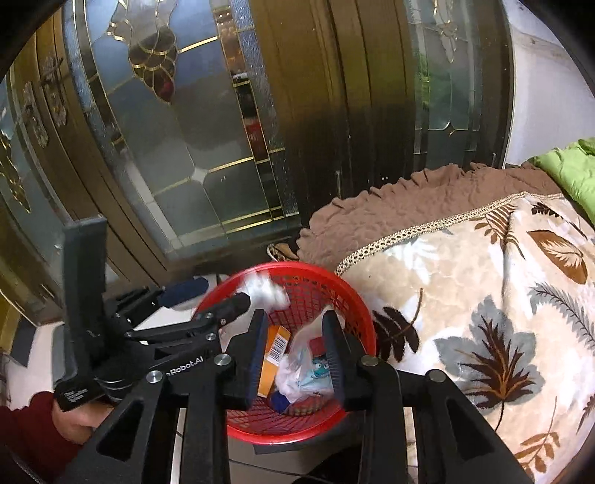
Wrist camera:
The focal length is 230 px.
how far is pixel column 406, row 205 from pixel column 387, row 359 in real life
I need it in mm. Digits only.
226
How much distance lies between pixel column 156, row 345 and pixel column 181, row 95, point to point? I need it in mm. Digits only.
576
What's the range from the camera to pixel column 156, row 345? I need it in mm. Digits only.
113
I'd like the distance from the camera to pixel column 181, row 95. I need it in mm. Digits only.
409
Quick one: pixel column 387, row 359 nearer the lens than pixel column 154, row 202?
yep
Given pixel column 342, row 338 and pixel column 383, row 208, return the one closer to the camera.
pixel column 342, row 338
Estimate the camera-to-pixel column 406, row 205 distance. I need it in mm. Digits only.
309
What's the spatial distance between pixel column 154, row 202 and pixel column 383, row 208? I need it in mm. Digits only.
641
